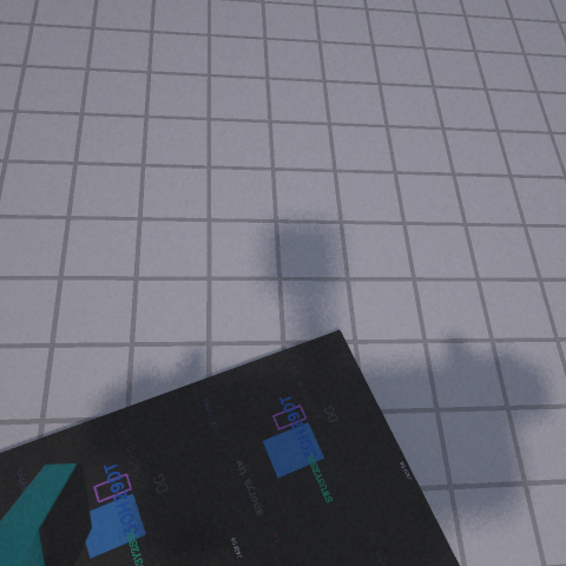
Input: Distance of the spot at pixel 329,480 from the gripper fingertips? Round it. Use a full sentence.
Output: The gap from the gripper tips to the spot at pixel 329,480 is around 6 inches.
